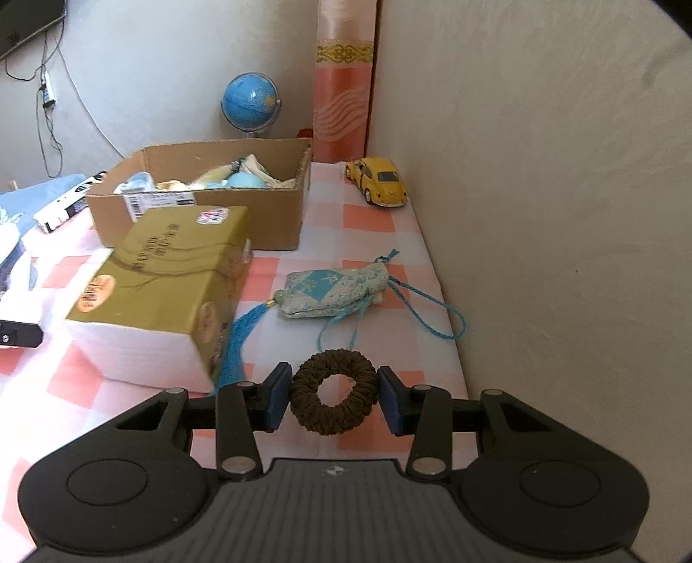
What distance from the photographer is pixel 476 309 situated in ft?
0.682

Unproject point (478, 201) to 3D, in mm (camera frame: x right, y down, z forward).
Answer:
(102, -68, 207)

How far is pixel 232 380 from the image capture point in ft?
0.621

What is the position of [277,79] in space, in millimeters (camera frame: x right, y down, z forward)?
(-220, -823, 1008)

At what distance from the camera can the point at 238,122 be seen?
959 millimetres

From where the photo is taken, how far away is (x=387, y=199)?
357mm

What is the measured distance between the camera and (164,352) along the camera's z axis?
15.3 centimetres

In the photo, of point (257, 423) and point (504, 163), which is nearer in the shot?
point (257, 423)

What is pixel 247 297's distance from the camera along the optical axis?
24.8 centimetres

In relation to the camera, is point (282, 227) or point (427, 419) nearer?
point (427, 419)

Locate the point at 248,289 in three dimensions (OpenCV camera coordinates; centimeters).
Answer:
(-6.9, -0.5, 25.3)

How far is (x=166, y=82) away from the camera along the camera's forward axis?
961 mm

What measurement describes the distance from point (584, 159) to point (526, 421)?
0.366 ft

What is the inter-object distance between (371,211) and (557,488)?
0.345 meters

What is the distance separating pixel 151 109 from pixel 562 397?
151.9cm

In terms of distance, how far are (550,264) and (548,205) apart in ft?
0.096

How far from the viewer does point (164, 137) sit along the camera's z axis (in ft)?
3.685

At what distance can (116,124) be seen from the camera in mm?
1042

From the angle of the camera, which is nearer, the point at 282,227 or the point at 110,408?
the point at 110,408

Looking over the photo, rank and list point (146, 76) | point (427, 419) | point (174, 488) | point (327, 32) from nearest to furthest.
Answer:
point (174, 488)
point (427, 419)
point (327, 32)
point (146, 76)

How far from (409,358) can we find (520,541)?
180 millimetres

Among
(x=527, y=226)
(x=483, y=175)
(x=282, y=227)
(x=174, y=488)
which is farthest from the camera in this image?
(x=282, y=227)

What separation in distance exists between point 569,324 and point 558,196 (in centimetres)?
6.0
